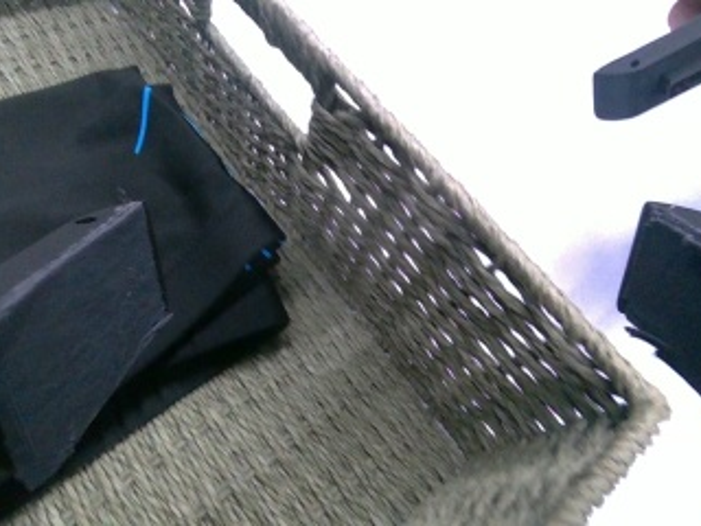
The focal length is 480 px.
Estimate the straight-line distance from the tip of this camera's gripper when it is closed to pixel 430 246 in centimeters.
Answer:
5.9

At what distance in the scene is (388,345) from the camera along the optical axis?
226 mm

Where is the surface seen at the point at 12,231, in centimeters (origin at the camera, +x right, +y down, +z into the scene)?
(-14.2, -1.3, 20.1)

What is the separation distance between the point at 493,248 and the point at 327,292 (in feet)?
0.39

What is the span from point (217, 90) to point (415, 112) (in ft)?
0.48

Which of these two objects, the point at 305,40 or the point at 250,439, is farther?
the point at 250,439

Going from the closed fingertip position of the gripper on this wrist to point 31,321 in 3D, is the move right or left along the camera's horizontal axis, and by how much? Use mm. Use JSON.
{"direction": "left", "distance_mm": 45}

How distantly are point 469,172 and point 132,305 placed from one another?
0.905 feet

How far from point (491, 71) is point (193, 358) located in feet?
1.06

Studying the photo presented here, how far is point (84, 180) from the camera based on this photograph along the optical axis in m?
0.22

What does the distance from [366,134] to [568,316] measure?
86mm

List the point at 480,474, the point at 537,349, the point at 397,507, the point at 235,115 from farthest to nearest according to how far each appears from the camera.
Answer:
the point at 235,115, the point at 397,507, the point at 480,474, the point at 537,349

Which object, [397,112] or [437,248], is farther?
[397,112]

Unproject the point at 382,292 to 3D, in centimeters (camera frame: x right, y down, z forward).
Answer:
(1.4, 1.3, 20.7)

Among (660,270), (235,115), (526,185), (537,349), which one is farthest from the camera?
(526,185)

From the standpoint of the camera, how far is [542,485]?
125 mm

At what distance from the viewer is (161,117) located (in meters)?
0.22

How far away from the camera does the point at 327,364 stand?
22.2cm

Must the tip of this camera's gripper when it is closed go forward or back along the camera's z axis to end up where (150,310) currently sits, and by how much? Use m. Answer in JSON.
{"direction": "back", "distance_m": 0.029}

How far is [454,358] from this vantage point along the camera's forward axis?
7.25 inches

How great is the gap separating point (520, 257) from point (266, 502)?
5.39 inches

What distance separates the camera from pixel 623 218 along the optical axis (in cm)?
32.9

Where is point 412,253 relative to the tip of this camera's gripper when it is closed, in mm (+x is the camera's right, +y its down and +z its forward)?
(16, 1, 65)

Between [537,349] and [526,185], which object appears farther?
[526,185]

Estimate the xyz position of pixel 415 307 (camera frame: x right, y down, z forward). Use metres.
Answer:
(0.026, 0.018, 0.190)

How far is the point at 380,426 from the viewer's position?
0.697 ft

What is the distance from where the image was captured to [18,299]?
0.186 ft
